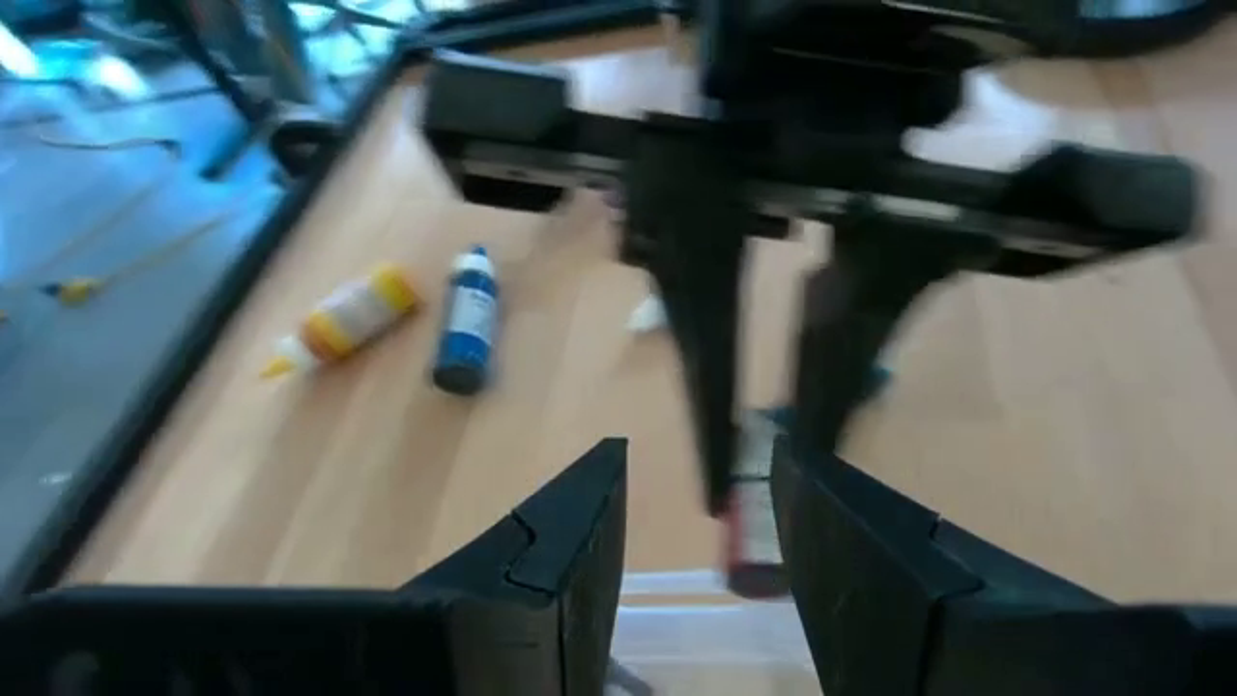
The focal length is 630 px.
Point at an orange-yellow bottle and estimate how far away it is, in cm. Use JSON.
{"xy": [368, 306], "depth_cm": 42.7}
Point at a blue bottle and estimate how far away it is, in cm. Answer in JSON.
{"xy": [466, 341], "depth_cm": 37.7}
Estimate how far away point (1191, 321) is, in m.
0.305
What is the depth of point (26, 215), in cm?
297.0
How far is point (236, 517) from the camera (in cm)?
37.9
